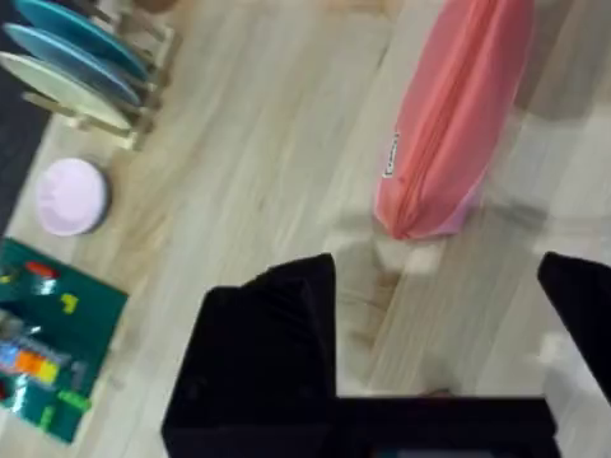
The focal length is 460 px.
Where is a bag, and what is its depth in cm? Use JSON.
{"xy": [439, 140], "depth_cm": 32.2}
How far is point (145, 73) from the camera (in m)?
0.435
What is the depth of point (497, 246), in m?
0.390
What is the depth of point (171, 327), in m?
0.449
